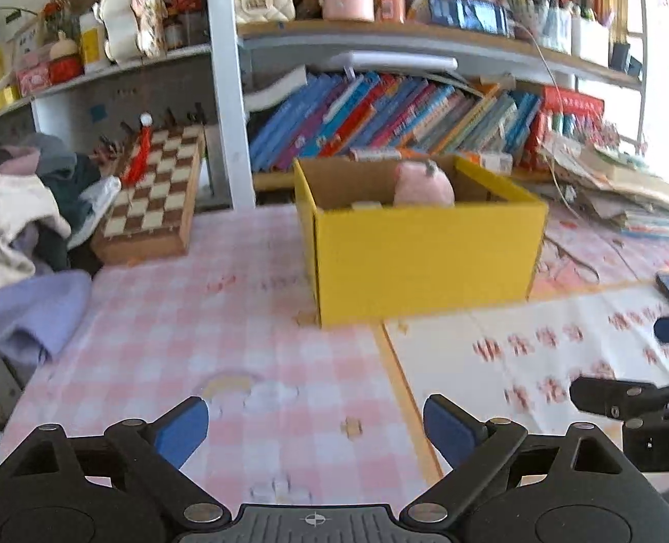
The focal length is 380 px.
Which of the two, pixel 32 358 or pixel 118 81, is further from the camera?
pixel 118 81

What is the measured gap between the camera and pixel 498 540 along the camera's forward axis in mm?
46

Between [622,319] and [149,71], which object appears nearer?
[622,319]

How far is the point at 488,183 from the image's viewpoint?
0.443 m

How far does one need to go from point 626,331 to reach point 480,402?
23.3 centimetres

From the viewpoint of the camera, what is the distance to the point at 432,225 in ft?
1.109

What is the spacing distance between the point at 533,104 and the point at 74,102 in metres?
1.045

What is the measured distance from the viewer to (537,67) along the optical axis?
2.769 ft

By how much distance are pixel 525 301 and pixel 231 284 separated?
13.48 inches

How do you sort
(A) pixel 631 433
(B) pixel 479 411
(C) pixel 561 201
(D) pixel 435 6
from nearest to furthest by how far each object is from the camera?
(A) pixel 631 433
(B) pixel 479 411
(D) pixel 435 6
(C) pixel 561 201

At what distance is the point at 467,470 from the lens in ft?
0.226

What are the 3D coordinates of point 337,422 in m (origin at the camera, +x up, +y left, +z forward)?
(-0.111, -0.003, 0.268)

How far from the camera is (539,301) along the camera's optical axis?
15.67 inches

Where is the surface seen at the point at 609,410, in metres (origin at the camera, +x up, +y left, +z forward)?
(-0.055, -0.118, 0.124)

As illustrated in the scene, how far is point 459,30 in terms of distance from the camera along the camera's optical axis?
0.568m

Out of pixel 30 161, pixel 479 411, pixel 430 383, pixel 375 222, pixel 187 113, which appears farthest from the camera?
pixel 187 113

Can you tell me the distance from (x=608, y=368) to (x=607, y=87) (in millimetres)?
872

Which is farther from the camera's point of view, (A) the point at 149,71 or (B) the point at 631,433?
(A) the point at 149,71

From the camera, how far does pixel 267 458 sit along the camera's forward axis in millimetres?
240

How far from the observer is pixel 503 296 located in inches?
15.38

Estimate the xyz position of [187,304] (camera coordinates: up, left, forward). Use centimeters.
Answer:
(-3.5, 16.5, 40.7)

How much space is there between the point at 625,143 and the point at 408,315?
83.8 centimetres

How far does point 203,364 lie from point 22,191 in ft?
1.213
